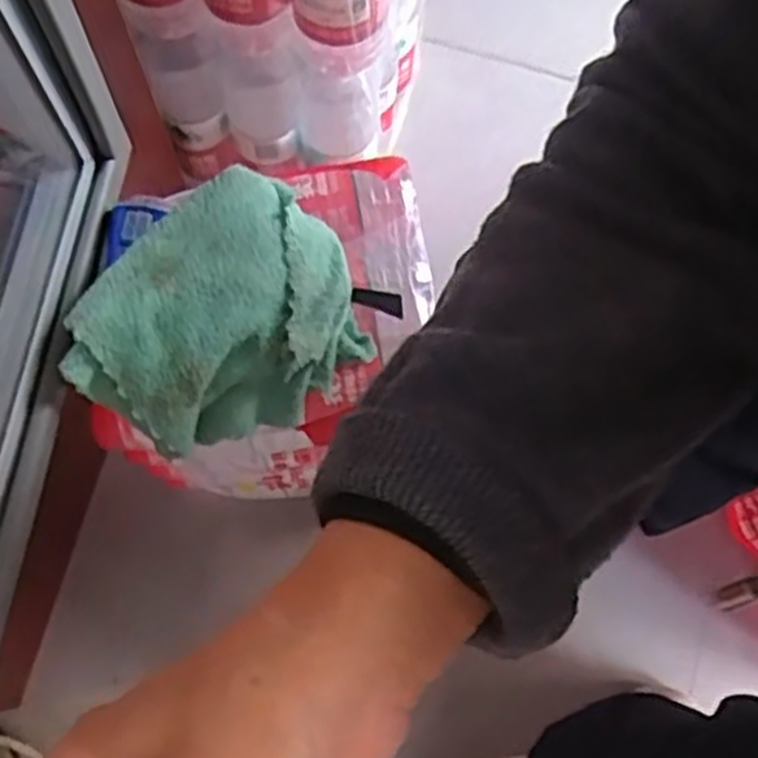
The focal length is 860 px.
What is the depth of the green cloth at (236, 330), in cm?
50.1
